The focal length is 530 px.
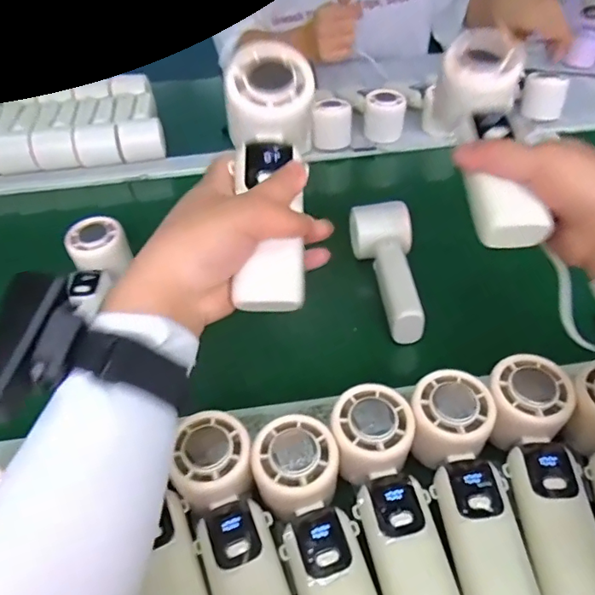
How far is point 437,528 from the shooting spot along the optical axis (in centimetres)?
33.4

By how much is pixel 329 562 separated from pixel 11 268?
0.51 metres

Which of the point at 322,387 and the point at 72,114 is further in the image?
the point at 72,114

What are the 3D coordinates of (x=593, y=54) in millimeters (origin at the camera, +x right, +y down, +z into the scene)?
(497, -408, 897)

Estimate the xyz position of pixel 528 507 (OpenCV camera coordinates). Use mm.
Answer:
(145, 131, 334)

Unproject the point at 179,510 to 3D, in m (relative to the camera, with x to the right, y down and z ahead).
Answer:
(-0.076, 0.137, 0.345)

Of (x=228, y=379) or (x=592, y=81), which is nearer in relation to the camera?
(x=228, y=379)

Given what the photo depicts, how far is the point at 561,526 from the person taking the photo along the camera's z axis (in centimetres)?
32.4

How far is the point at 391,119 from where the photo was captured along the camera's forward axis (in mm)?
725

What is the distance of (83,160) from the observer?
71.8 cm

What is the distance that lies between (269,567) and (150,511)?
3.85 inches

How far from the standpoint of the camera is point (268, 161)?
0.33 m

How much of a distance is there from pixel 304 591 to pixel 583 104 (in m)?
0.79

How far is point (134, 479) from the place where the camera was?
25.9 centimetres

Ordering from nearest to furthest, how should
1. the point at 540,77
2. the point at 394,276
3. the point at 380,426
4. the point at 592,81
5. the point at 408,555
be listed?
1. the point at 408,555
2. the point at 380,426
3. the point at 394,276
4. the point at 540,77
5. the point at 592,81

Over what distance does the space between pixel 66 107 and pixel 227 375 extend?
1.741 feet

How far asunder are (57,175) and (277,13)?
472mm

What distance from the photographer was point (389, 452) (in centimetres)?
34.9

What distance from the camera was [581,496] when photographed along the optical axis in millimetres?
332

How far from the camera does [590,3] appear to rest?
1044mm

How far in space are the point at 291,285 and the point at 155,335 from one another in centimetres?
8.5

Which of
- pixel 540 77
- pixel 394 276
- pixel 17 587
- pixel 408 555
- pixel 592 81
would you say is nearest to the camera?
pixel 17 587
